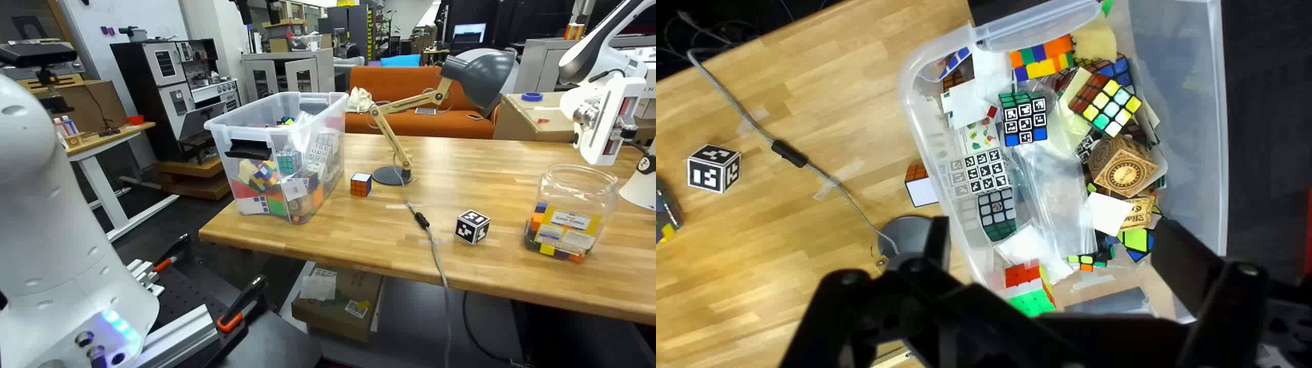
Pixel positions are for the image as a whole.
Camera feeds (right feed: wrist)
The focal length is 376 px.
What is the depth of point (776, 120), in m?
0.632
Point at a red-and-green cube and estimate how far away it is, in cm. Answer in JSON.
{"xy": [1030, 288], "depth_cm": 52.8}
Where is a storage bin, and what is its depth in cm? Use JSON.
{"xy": [1188, 153], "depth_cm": 44.6}
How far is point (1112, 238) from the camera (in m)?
0.552
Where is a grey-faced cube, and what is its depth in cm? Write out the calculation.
Pixel: (997, 207)
Edge pixels: (994, 192), (1000, 239)
Size in the image = sqrt((1000 - 994)^2 + (239 - 192)^2) = 47 px
Physical size ≈ 7.1 cm
Distance from the camera = focal length * physical size / size in the image = 376 * 7.1 / 47 = 56.8 cm
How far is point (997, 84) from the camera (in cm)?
50.3
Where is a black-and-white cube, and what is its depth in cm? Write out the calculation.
Pixel: (714, 168)
Edge pixels: (707, 190), (717, 145)
Size in the image = sqrt((717 - 707)^2 + (190 - 145)^2) = 46 px
Physical size ≈ 7.7 cm
Distance from the camera = focal length * physical size / size in the image = 376 * 7.7 / 46 = 62.9 cm
